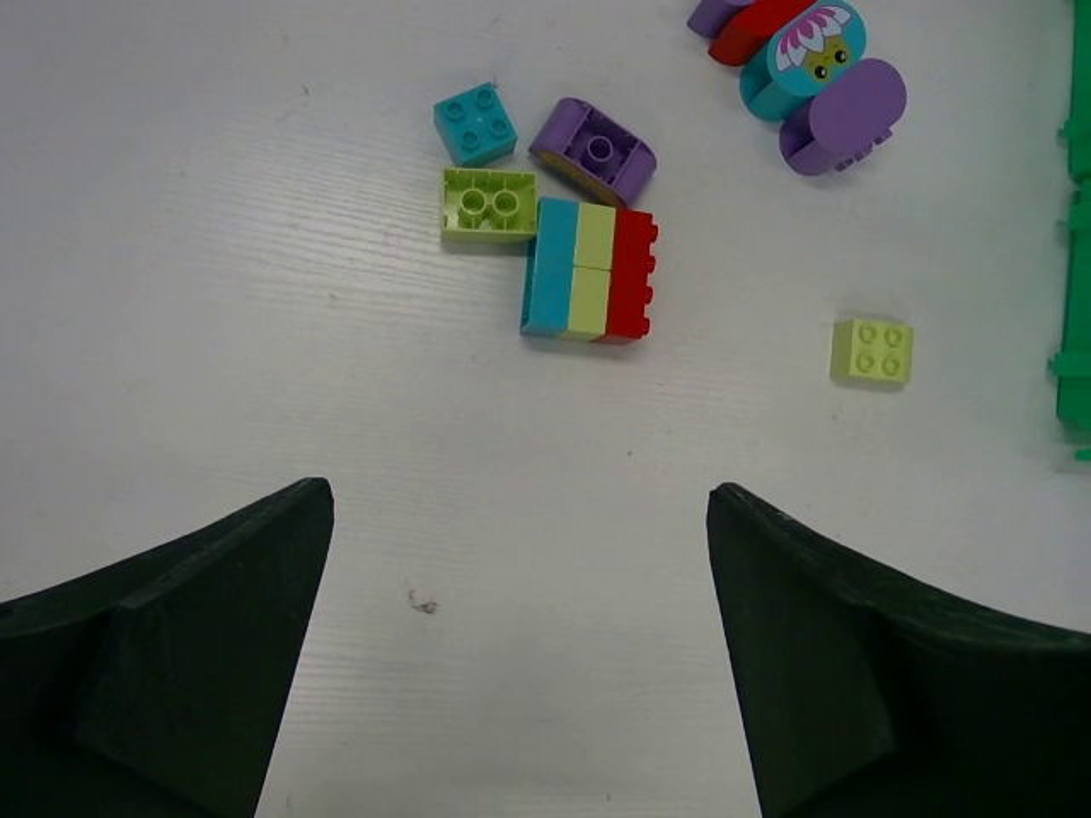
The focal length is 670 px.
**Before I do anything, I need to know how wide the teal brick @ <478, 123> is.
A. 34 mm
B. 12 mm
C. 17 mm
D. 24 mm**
A

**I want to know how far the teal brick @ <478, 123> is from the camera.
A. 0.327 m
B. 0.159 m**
A

